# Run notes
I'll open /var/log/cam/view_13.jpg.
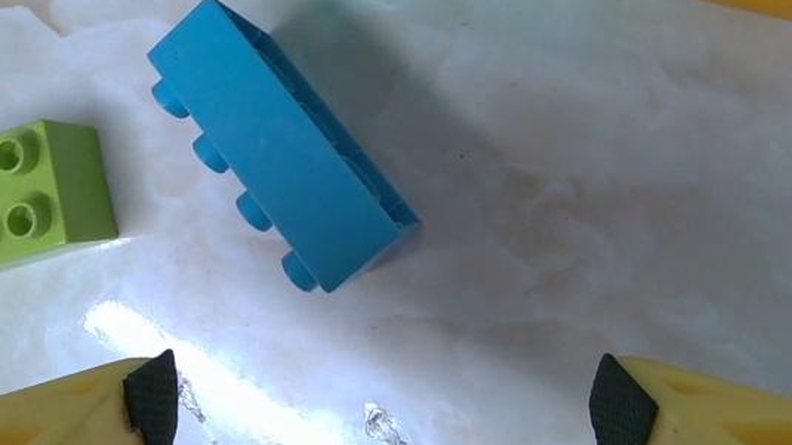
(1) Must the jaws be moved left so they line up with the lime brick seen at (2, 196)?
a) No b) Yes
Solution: b) Yes
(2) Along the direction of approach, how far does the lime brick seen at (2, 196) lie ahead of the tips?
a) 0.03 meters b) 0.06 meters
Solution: b) 0.06 meters
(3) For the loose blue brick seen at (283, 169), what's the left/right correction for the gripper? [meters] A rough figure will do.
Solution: left: 0.02 meters
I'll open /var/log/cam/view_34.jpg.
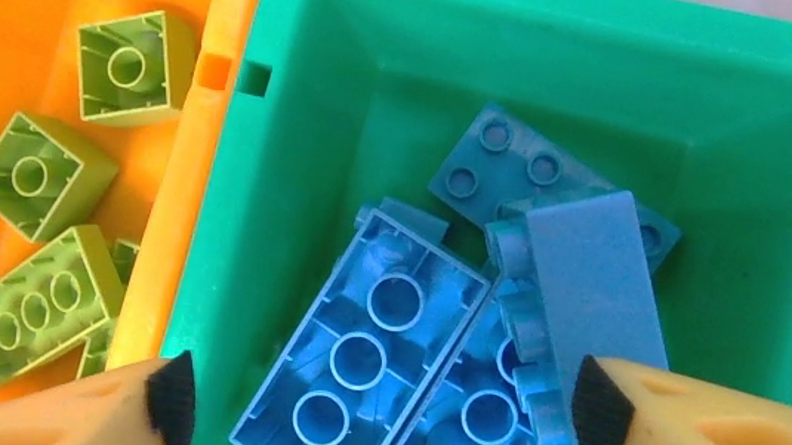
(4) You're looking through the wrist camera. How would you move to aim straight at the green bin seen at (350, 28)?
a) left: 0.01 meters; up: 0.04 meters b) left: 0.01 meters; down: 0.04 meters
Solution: a) left: 0.01 meters; up: 0.04 meters
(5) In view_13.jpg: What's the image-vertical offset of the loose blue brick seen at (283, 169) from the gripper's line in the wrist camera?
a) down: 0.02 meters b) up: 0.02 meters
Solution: b) up: 0.02 meters
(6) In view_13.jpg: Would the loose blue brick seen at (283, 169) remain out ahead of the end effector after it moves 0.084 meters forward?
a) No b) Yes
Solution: a) No
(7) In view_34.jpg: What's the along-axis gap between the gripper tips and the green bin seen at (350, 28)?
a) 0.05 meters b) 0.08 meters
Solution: b) 0.08 meters
